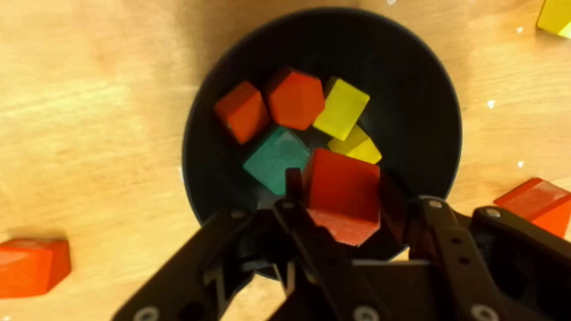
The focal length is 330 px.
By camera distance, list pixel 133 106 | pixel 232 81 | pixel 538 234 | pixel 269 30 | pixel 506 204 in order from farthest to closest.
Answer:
pixel 506 204
pixel 133 106
pixel 232 81
pixel 269 30
pixel 538 234

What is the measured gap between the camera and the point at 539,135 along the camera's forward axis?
0.951 feet

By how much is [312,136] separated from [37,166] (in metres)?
0.199

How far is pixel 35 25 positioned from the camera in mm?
205

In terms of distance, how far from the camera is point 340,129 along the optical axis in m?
0.232

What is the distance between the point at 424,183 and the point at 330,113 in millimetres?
80

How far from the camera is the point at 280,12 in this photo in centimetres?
22.5

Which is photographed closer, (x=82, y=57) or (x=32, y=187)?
(x=82, y=57)

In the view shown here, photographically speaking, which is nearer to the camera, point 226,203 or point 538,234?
point 538,234

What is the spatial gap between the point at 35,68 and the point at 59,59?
0.016 metres

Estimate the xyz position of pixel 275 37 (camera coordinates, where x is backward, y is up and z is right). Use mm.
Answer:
(-185, 71, -7)

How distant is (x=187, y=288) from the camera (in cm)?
8.3

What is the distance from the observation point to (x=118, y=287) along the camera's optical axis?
0.275 meters

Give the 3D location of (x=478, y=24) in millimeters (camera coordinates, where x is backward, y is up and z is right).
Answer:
(-249, 105, 146)

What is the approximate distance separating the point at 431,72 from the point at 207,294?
171 millimetres

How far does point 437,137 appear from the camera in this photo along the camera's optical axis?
0.210m

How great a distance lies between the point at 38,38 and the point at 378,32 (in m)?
0.210

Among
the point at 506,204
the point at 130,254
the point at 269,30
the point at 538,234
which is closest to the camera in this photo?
the point at 538,234

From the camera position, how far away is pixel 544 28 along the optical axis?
0.251 m

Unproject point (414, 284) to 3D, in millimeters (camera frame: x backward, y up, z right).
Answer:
(-88, -33, 34)

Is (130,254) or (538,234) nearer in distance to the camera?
(538,234)

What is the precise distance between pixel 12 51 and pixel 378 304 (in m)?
0.258

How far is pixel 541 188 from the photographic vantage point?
0.289 metres
